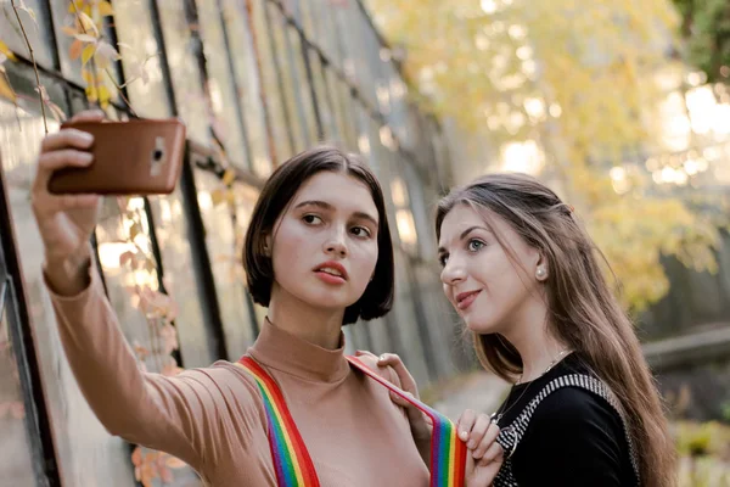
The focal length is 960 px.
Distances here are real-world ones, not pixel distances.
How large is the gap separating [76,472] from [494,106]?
387 inches

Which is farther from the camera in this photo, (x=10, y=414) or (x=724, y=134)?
(x=724, y=134)

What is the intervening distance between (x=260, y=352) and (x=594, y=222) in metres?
9.86

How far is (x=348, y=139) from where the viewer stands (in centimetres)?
855

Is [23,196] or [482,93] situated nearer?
[23,196]

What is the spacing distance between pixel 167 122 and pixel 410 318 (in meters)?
8.98

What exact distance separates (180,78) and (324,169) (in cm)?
200

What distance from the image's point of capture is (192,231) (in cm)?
378

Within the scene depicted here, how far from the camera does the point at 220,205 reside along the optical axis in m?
4.15

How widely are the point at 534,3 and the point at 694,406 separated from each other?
7019 millimetres

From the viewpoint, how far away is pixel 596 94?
437 inches

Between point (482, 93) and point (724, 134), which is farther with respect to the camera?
point (724, 134)

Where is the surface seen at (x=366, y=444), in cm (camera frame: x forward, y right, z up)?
(199, 0, -42)

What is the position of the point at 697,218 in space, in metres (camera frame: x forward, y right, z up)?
(12.97, 4.50, 0.34)

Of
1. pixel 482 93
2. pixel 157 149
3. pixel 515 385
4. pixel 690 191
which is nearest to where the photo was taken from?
pixel 157 149

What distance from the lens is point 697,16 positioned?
7293 mm

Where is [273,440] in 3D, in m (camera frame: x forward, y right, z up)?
(1.81, -0.17, -0.37)

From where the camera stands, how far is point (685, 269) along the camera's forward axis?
1822 centimetres

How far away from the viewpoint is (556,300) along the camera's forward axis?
237 cm

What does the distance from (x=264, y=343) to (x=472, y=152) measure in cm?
1421

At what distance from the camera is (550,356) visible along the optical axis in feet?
7.61

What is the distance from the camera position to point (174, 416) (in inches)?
61.5

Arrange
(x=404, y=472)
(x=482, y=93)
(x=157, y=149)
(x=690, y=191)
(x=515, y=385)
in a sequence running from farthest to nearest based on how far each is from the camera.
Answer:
(x=690, y=191) > (x=482, y=93) > (x=515, y=385) > (x=404, y=472) > (x=157, y=149)
